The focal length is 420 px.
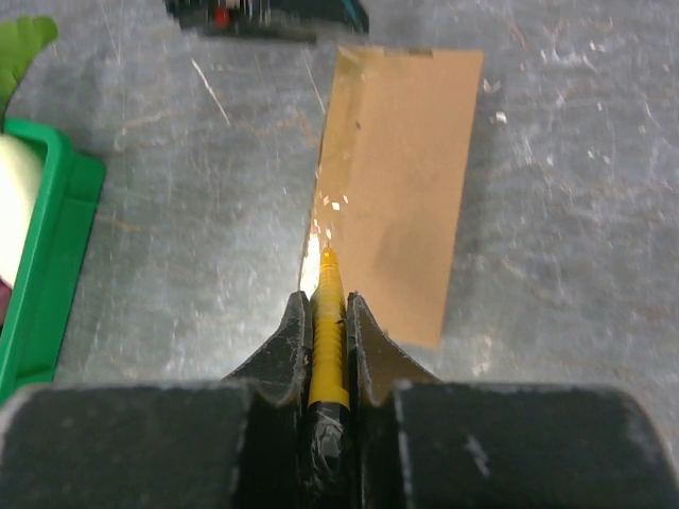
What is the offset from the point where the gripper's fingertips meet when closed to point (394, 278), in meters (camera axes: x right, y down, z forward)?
(0.038, -0.004, 0.114)

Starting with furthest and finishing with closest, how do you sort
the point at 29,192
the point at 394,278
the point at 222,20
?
the point at 29,192, the point at 394,278, the point at 222,20

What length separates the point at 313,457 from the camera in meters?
0.077

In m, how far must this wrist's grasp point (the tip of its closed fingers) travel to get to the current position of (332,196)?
0.141

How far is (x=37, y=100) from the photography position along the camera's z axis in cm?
38.7

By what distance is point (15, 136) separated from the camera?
31.4 centimetres

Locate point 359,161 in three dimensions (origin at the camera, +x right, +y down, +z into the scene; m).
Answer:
(0.014, -0.060, 0.265)

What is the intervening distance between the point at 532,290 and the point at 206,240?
24.9 cm

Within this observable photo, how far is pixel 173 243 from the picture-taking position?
34.6 centimetres

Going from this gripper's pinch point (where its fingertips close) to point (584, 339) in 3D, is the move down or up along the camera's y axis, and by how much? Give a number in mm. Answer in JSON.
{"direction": "down", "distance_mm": 38}

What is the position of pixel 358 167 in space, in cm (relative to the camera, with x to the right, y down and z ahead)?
(1.3, -5.6, 26.6)

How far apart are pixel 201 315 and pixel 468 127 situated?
0.801 feet

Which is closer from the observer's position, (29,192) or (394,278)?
(394,278)

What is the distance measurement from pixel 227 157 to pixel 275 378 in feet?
0.947

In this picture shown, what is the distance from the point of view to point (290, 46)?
1.084ft

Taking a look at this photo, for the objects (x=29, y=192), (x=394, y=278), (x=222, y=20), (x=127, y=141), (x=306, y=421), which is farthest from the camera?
(x=127, y=141)

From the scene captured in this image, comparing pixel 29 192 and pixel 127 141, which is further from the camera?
pixel 127 141

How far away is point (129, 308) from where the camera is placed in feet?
1.156

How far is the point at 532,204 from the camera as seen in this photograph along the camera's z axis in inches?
11.18

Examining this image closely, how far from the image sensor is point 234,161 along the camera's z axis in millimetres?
337

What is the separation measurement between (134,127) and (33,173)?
0.286ft

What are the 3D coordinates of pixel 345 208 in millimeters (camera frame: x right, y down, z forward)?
(5, -30, 271)

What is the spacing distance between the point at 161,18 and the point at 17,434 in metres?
0.416

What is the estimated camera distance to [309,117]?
0.324 meters

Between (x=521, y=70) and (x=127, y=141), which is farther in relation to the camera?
(x=127, y=141)

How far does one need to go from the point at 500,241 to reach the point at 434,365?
98 mm

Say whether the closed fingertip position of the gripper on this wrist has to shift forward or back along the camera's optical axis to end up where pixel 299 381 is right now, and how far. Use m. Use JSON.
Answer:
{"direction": "back", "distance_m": 0.071}
